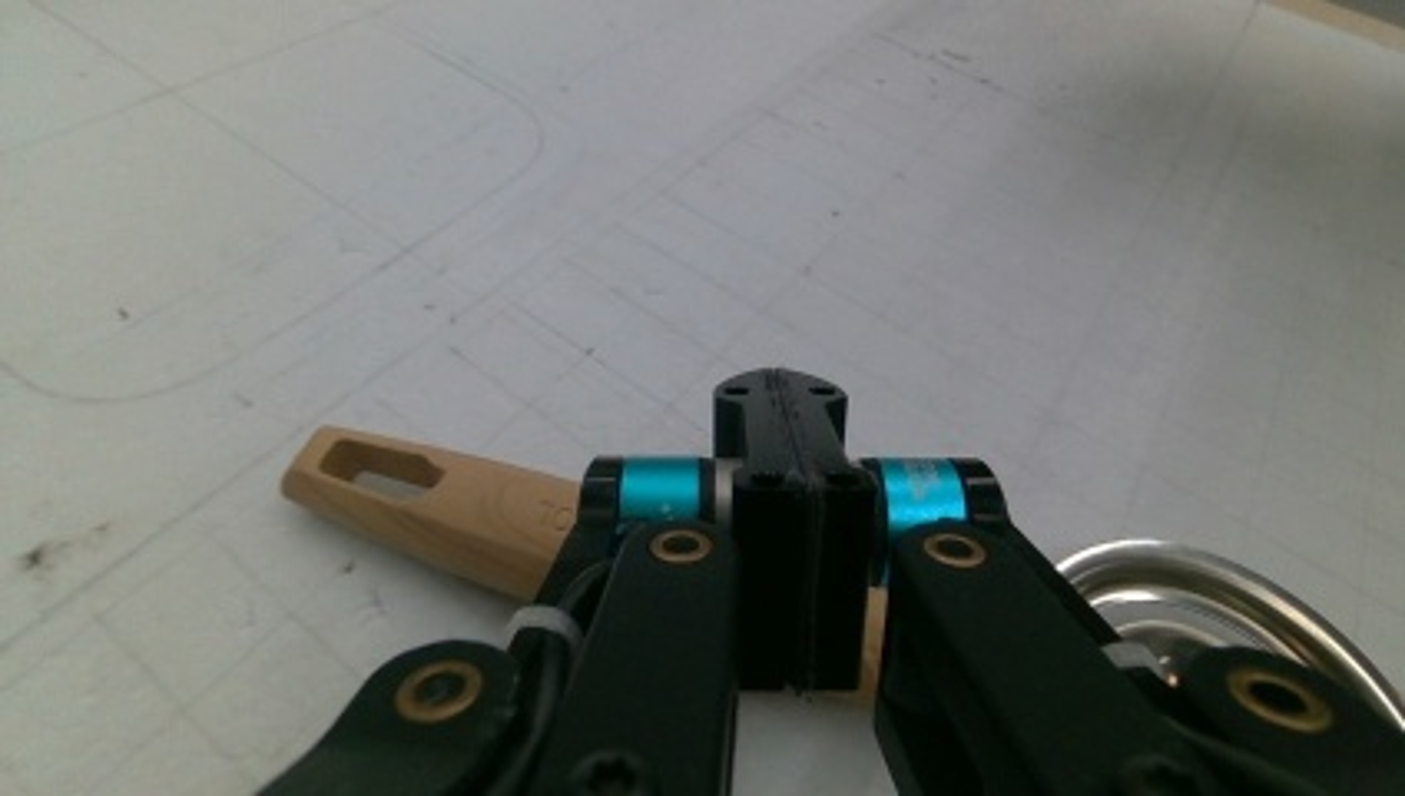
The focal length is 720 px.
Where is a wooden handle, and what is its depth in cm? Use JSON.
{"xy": [475, 515], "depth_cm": 12.4}
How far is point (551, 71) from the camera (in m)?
0.239
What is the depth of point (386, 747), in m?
0.049
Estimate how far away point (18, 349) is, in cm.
15.1
